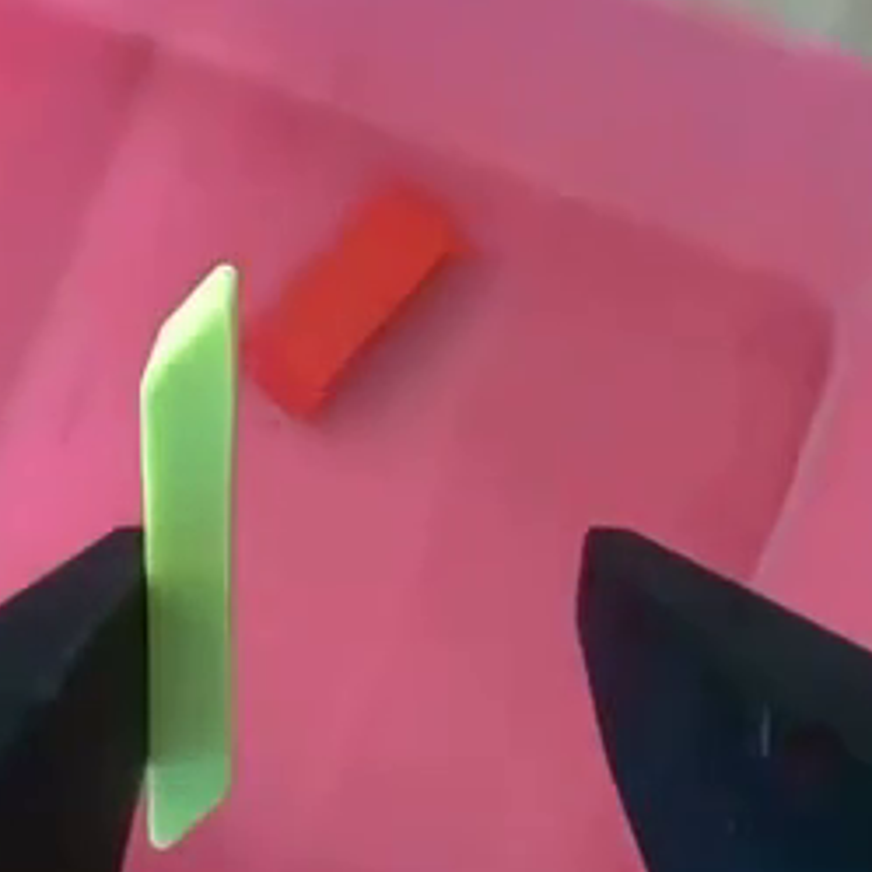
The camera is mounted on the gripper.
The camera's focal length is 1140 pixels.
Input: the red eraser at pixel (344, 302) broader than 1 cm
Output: yes
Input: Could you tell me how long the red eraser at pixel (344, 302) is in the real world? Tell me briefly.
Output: Physically, the red eraser at pixel (344, 302) is about 5 cm in length.
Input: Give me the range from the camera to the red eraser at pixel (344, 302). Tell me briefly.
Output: From the viewpoint of this photo, the red eraser at pixel (344, 302) is 23 cm away.
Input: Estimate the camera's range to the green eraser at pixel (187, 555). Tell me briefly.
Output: Along the camera's viewing axis, the green eraser at pixel (187, 555) is 10 cm out.
